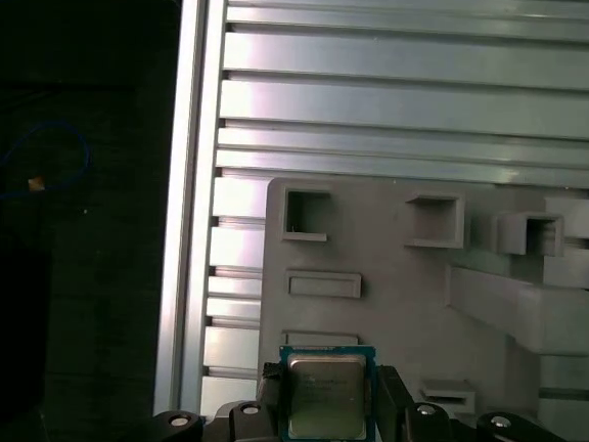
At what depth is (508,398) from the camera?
30.4 cm

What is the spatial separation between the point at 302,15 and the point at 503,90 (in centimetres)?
17.4

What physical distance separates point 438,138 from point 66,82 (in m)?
1.257

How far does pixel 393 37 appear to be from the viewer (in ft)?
1.062

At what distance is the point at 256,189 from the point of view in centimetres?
32.7

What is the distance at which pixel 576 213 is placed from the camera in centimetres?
31.2

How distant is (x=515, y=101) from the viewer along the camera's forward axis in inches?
12.47

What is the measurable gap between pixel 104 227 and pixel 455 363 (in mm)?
1127

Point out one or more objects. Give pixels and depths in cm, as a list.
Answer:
- grey slotted holder plate (389, 309): 31.0 cm
- cpu (327, 394): 14.6 cm

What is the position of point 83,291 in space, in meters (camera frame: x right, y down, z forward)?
(-0.617, 0.205, 1.194)

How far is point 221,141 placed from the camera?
12.97 inches

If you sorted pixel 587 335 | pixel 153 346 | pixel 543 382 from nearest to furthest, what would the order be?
pixel 587 335 < pixel 543 382 < pixel 153 346

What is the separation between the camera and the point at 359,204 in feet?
1.032

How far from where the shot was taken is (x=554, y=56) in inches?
12.43

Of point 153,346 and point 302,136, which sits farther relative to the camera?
point 153,346

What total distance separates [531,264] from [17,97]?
1373 millimetres

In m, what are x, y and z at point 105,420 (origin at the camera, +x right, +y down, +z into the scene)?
(-0.545, 0.576, 1.176)

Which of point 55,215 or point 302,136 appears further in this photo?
point 55,215
